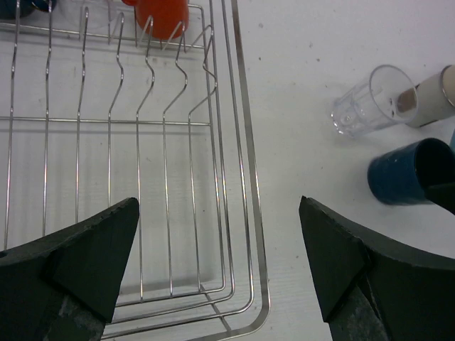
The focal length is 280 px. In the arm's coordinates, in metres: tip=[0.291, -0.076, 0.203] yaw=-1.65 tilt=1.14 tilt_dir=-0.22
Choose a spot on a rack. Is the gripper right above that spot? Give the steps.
Rack: at (64, 175)
Where the gripper would land: (174, 237)
Offset right in the picture ≈ -0.124 m
Offset up in the picture ≈ 0.064 m
Picture right, in the arm's axes = (cos(yaw), sin(yaw)) = (cos(-1.65), sin(-1.65)) = (-0.079, -0.997)
Picture up, in the arm's axes = (-sin(yaw), cos(yaw)) = (0.997, -0.079)
Move = offset right * picture right + offset up * picture up = -0.124 * (-0.079, -0.997) + 0.064 * (0.997, -0.079) = (0.074, 0.119) m
Target = tip + move = (0.291, -0.076) + (0.074, 0.119) = (0.365, 0.043) m
Length of the move = sqrt(0.074^2 + 0.119^2) = 0.140 m
Lined up (within 0.02 m)? 0.140 >= 0.02, so no
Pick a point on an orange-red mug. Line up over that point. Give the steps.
Orange-red mug: at (168, 13)
Where the gripper would land: (174, 237)
Offset right in the picture ≈ -0.029 m
Offset up in the picture ≈ 0.243 m
Picture right, in the arm's axes = (cos(yaw), sin(yaw)) = (cos(-1.65), sin(-1.65)) = (-0.079, -0.997)
Picture up, in the arm's axes = (-sin(yaw), cos(yaw)) = (0.997, -0.079)
Move = offset right * picture right + offset up * picture up = -0.029 * (-0.079, -0.997) + 0.243 * (0.997, -0.079) = (0.245, 0.010) m
Target = tip + move = (0.291, -0.076) + (0.245, 0.010) = (0.536, -0.066) m
Length of the move = sqrt(0.245^2 + 0.010^2) = 0.245 m
Lined up before the move (within 0.02 m)? 0.245 >= 0.02, so no
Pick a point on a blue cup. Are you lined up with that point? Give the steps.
Blue cup: at (400, 174)
Where the gripper would land: (174, 237)
Offset right in the picture ≈ 0.287 m
Offset up in the picture ≈ 0.082 m
Picture right, in the arm's axes = (cos(yaw), sin(yaw)) = (cos(-1.65), sin(-1.65)) = (-0.079, -0.997)
Picture up, in the arm's axes = (-sin(yaw), cos(yaw)) = (0.997, -0.079)
Move = offset right * picture right + offset up * picture up = 0.287 * (-0.079, -0.997) + 0.082 * (0.997, -0.079) = (0.059, -0.293) m
Target = tip + move = (0.291, -0.076) + (0.059, -0.293) = (0.350, -0.369) m
Length of the move = sqrt(0.059^2 + (-0.293)^2) = 0.299 m
Lined up (within 0.02 m)? 0.299 >= 0.02, so no
